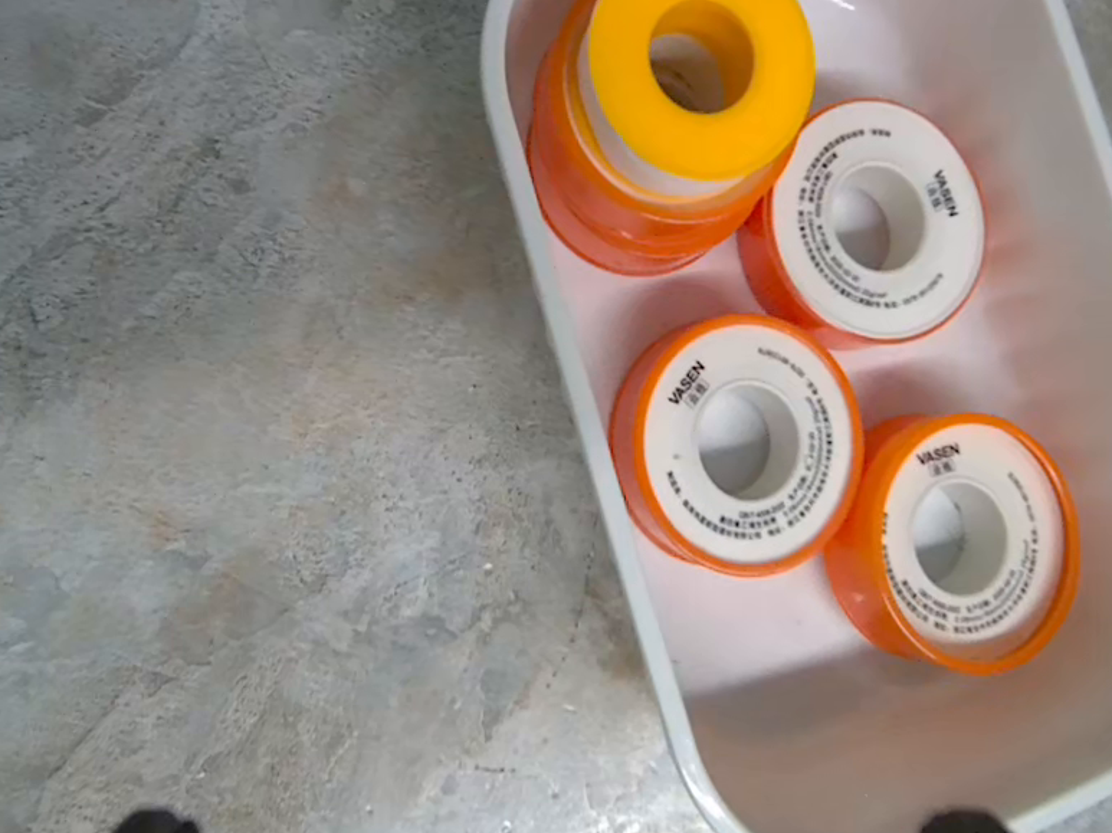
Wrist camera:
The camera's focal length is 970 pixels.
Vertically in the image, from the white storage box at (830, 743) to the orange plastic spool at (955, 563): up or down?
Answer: up
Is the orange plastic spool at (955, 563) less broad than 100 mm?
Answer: yes
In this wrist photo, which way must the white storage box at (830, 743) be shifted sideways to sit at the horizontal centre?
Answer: left
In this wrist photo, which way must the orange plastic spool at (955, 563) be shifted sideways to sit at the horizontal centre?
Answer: left
